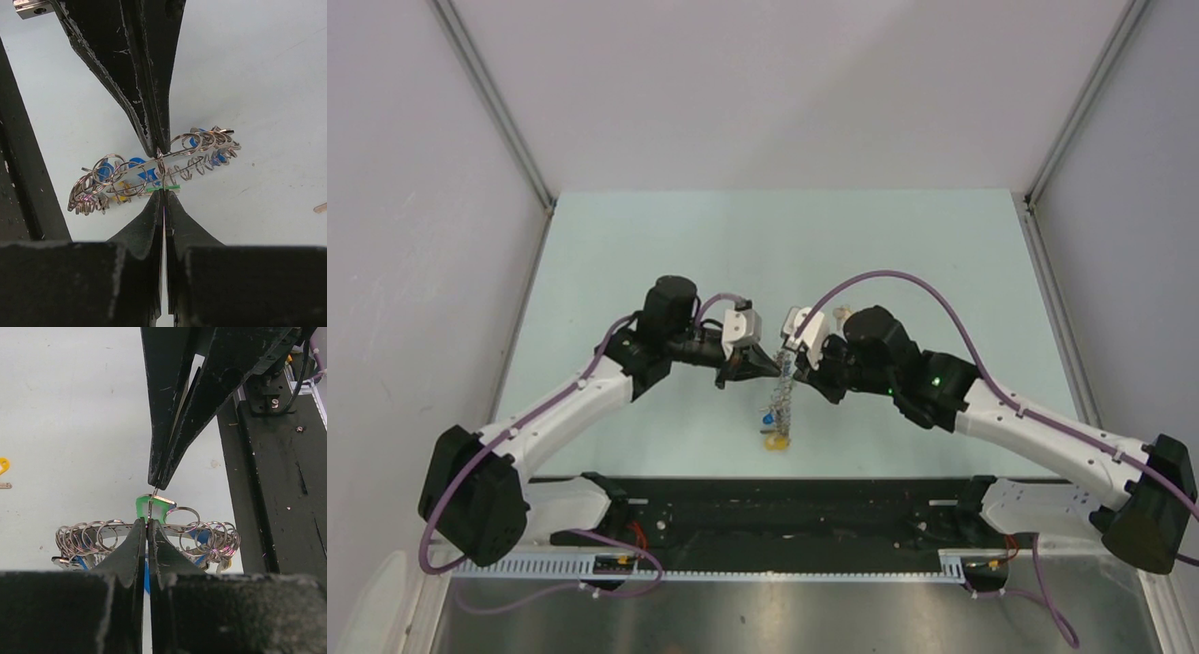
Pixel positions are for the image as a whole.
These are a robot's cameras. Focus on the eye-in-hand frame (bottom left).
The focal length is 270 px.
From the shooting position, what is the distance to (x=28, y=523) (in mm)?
338

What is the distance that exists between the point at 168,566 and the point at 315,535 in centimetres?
32.7

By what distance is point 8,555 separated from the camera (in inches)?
12.62

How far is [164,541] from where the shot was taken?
0.108 metres

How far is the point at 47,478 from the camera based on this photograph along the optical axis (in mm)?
365

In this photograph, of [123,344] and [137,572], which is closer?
[137,572]

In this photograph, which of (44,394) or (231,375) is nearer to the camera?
(231,375)

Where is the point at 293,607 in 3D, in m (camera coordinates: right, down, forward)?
(0.016, 0.014, 0.033)

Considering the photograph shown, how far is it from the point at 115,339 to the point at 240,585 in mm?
548

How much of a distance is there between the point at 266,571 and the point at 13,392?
47.0cm

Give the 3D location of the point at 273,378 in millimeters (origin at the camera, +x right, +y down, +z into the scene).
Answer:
(180, -183, 443)

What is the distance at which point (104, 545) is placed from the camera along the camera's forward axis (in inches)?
6.93

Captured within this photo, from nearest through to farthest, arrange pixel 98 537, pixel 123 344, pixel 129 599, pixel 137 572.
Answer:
pixel 129 599 → pixel 137 572 → pixel 98 537 → pixel 123 344

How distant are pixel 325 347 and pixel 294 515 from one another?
1.118 feet

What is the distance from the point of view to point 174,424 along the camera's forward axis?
0.410 ft

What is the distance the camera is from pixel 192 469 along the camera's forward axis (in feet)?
1.256

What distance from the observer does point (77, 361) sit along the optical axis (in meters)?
0.461

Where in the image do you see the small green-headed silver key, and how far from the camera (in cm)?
(155,506), 17.3 cm
